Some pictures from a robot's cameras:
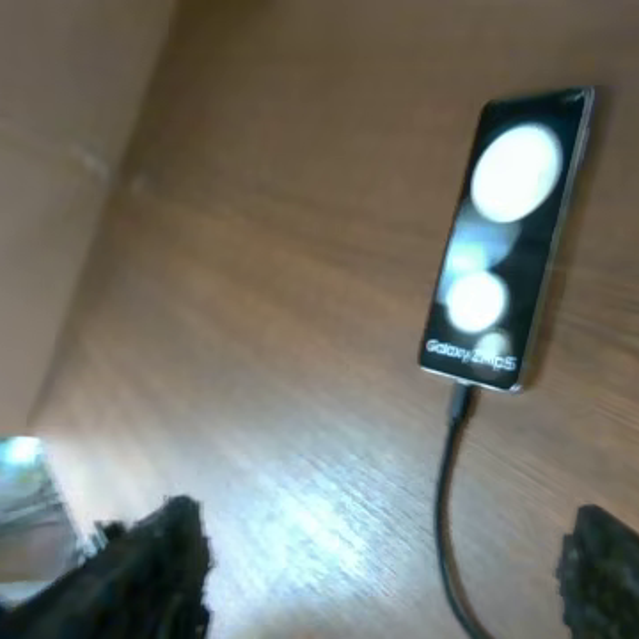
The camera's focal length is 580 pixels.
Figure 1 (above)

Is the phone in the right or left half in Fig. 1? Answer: right
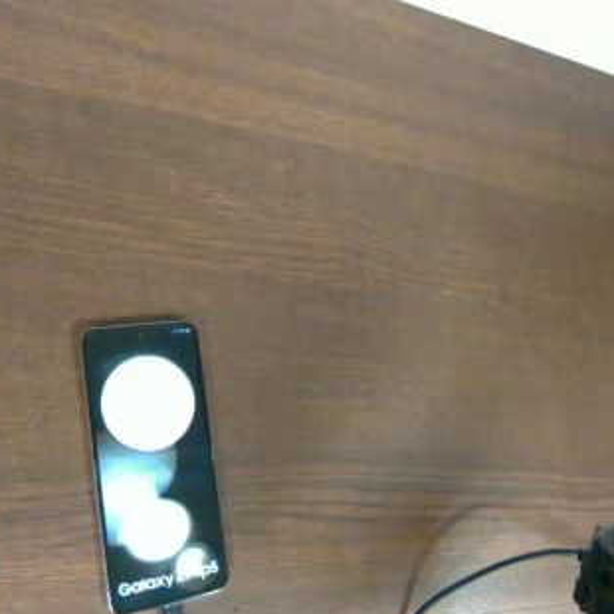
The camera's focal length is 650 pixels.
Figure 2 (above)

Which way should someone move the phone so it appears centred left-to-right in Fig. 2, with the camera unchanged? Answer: right
